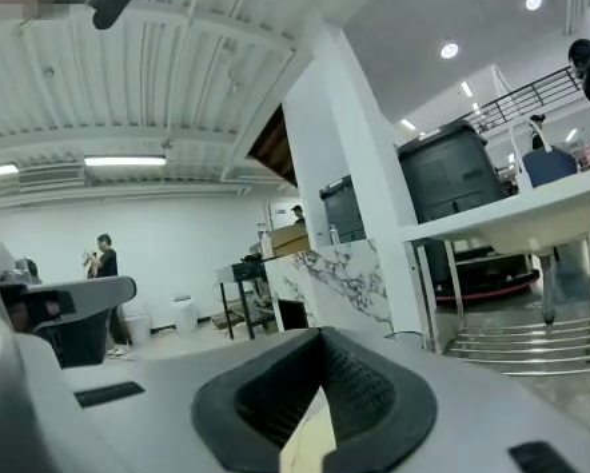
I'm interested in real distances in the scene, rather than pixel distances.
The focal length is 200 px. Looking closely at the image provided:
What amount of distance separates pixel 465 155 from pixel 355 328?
1.085 m

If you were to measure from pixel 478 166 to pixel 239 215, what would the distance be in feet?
14.005

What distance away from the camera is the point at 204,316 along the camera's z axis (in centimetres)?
361.0

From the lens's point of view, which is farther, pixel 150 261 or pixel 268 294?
pixel 150 261

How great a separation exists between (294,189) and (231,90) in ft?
10.917

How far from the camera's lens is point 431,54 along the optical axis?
3167 mm

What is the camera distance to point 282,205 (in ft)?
16.592

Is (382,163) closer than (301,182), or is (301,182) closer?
(382,163)

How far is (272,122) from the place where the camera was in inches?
104.25

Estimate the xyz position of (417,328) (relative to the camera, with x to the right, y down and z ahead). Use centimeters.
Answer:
(59.3, 46.7, 84.3)

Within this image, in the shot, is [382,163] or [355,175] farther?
[355,175]

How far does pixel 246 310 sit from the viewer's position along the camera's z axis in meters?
1.590

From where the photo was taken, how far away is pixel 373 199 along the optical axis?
99.9 centimetres

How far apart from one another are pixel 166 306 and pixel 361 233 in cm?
360.9

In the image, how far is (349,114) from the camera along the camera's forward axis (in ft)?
3.462

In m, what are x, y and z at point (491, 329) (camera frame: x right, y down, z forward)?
(0.877, 0.445, 0.616)

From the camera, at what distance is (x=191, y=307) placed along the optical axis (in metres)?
3.231

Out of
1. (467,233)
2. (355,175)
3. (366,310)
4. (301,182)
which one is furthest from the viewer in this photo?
(301,182)

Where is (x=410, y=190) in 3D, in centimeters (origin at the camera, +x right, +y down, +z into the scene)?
(71.1, -28.5, 109.8)

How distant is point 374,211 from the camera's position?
3.277 feet

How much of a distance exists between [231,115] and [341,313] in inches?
113.44

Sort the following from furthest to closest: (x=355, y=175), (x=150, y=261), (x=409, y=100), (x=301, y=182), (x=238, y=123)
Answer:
(x=409, y=100) > (x=150, y=261) > (x=238, y=123) > (x=301, y=182) > (x=355, y=175)

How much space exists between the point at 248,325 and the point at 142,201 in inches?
134.93
